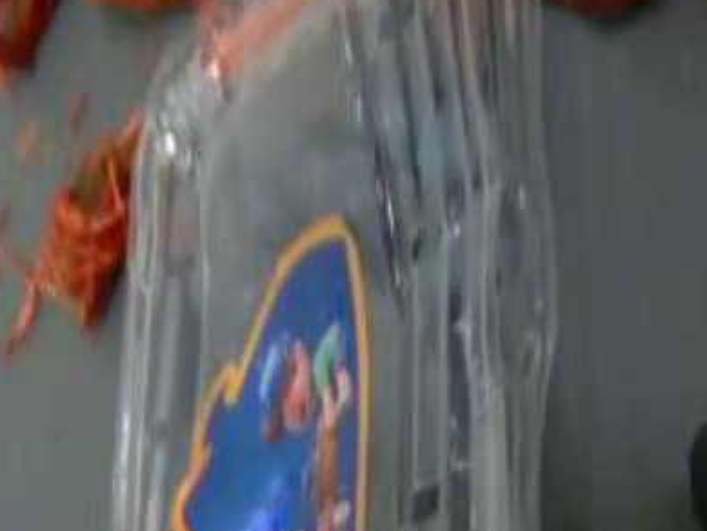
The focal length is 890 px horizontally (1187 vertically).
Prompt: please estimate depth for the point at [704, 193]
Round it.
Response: 17 cm

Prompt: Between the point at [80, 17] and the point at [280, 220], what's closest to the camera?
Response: The point at [280, 220]

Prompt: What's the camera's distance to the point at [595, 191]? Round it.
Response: 19 cm

